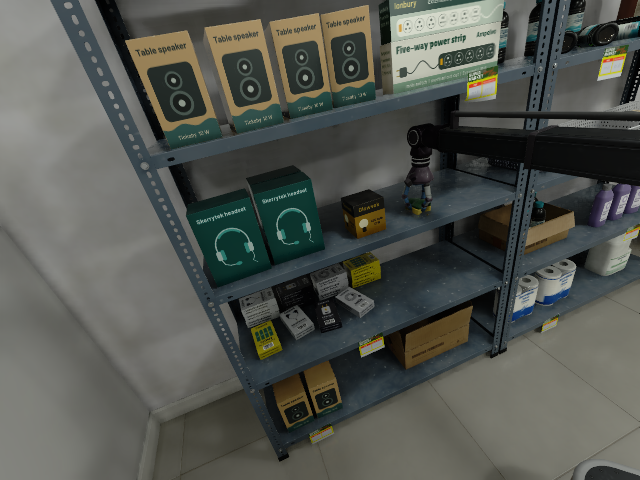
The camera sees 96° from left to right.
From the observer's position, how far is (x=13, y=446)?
2.527ft

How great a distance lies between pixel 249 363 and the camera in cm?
111.2

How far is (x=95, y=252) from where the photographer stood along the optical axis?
1.082 meters

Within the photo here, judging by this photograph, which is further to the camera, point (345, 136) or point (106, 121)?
point (345, 136)

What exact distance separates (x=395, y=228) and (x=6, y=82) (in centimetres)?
122.8

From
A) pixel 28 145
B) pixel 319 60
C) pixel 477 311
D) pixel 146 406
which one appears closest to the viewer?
pixel 319 60

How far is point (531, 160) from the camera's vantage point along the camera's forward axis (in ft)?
2.092

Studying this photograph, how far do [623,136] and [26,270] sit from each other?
164.5 cm

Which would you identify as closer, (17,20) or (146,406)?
(17,20)

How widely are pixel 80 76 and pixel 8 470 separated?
1.088 m

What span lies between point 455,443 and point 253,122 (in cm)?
141.8

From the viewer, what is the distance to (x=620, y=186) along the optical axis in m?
1.401

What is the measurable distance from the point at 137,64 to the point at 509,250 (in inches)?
52.79

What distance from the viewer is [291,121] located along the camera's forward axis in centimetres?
72.0

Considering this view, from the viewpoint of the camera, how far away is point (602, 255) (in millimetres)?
1660

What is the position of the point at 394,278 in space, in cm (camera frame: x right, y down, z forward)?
(35.7, 18.5, 139.3)

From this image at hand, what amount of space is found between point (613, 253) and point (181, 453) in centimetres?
247.4

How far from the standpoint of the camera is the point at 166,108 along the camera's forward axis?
0.634 meters

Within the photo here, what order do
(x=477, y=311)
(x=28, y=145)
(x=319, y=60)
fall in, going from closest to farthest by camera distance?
(x=319, y=60) → (x=28, y=145) → (x=477, y=311)

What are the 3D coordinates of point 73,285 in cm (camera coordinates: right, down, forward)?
(-93.7, 17.3, 110.4)

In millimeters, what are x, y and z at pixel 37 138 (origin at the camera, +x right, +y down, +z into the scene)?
(-872, -313, 897)

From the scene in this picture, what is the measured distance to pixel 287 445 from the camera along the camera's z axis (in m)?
1.229

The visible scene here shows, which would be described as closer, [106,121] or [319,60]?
[319,60]
